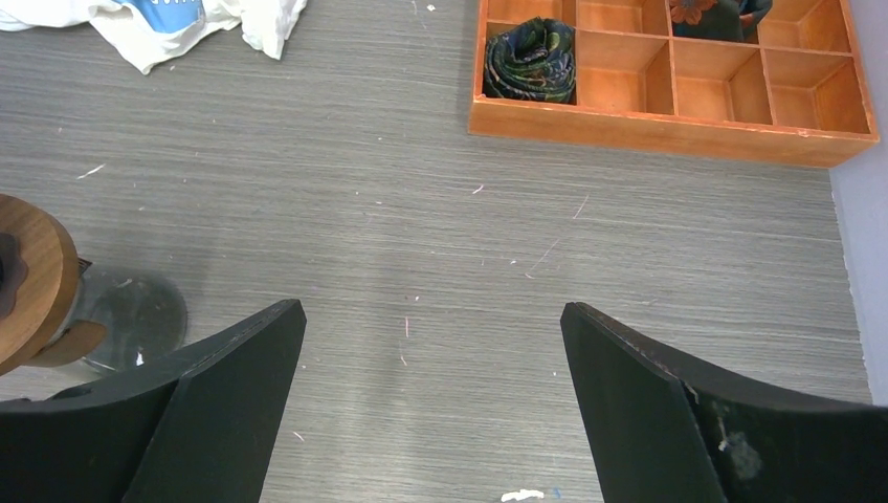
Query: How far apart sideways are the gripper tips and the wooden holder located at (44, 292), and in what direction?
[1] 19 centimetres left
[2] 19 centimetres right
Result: [1] 19 centimetres left
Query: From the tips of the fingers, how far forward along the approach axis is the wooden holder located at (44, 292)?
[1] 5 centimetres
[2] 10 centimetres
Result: [1] 5 centimetres
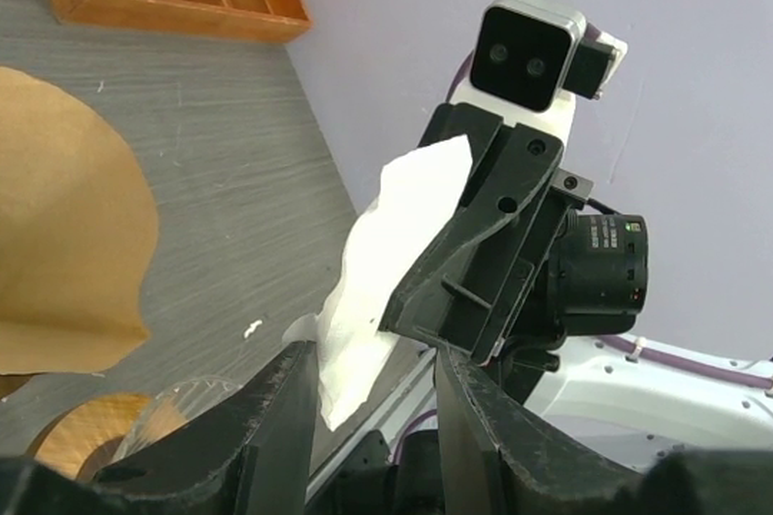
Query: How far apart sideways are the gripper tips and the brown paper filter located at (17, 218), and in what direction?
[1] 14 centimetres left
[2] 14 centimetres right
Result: [1] 14 centimetres left
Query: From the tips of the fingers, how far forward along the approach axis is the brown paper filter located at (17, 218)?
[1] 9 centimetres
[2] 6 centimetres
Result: [1] 9 centimetres
